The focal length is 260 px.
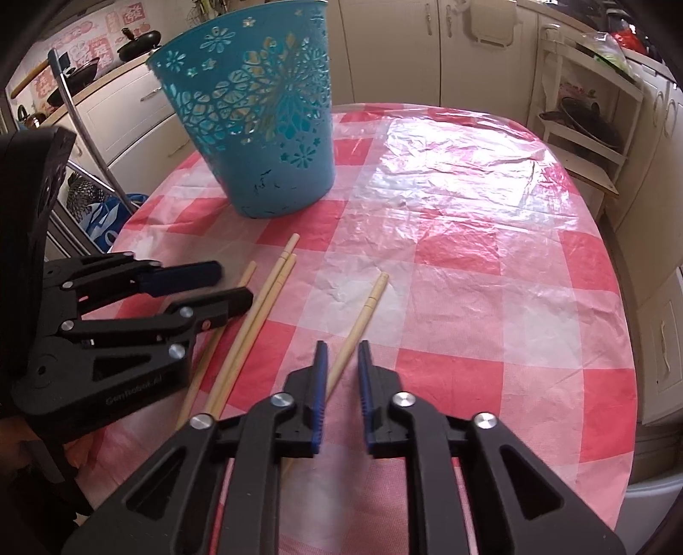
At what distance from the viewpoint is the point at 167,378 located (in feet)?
0.252

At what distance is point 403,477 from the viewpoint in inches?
3.60

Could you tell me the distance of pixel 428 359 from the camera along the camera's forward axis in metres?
0.123

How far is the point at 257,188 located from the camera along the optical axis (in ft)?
0.578

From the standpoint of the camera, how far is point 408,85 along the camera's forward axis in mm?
802

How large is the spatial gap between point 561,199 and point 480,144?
0.108 m

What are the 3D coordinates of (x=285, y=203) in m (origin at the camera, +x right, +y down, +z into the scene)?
(-0.044, -0.064, 0.193)

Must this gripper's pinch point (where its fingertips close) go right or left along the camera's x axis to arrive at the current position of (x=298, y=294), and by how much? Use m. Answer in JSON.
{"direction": "left", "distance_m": 0.028}

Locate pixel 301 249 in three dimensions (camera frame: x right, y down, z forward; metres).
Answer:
(-0.029, -0.025, 0.177)

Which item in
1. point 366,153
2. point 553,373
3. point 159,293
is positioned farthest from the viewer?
point 366,153

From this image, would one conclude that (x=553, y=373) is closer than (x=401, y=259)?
Yes

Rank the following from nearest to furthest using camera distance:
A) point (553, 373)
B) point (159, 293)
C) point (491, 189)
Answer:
point (553, 373), point (159, 293), point (491, 189)

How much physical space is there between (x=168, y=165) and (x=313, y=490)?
1347 millimetres

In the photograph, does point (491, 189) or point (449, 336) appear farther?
point (491, 189)

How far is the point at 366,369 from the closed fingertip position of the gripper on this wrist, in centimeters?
3.3

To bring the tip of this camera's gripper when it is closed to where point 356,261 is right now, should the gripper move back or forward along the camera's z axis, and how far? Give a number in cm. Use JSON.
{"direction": "forward", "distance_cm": 3.5}

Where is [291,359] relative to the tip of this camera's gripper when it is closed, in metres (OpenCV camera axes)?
(-0.028, 0.002, 0.004)

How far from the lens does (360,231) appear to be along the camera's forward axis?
0.586 ft

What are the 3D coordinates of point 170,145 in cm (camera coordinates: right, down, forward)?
(-81.1, -65.9, 90.6)

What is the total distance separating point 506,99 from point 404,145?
0.908 meters

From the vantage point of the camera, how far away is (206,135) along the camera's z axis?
0.134 m

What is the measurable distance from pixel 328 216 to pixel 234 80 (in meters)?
0.120

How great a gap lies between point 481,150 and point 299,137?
0.625 feet

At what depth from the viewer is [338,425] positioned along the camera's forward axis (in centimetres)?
11.1

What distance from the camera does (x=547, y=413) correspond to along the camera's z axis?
91 millimetres

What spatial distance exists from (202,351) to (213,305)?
3.6cm
